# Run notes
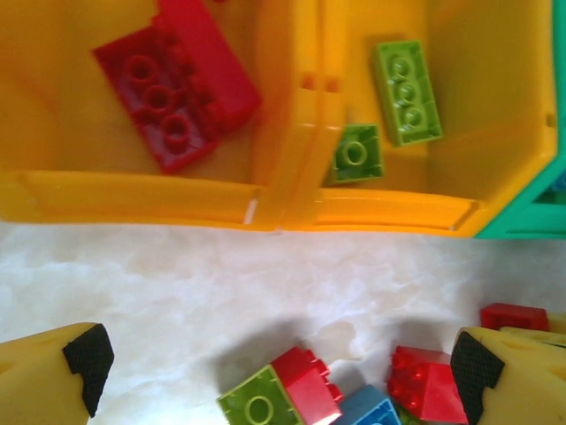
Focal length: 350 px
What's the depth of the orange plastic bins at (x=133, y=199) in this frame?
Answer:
14.3 centimeters.
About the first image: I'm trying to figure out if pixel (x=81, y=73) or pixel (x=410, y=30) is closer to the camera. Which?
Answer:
Pixel (x=81, y=73).
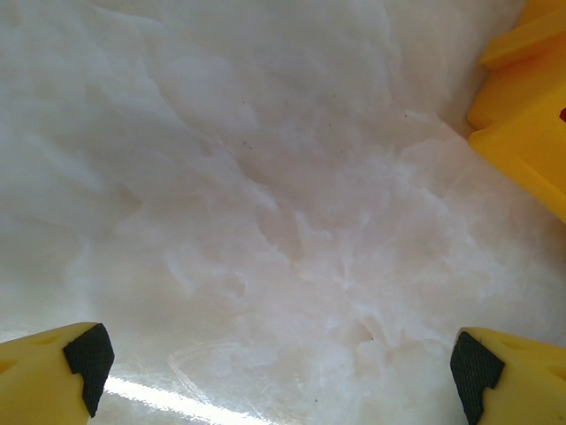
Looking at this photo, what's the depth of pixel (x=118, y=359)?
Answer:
13.3 centimeters.
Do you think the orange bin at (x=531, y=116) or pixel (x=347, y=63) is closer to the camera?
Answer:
The orange bin at (x=531, y=116).
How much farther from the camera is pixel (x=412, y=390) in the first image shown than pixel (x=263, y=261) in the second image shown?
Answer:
5.2 centimeters.
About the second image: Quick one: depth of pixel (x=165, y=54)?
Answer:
13.1 centimeters.
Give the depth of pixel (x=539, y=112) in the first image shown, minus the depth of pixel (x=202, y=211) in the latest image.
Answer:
2.4 centimeters.
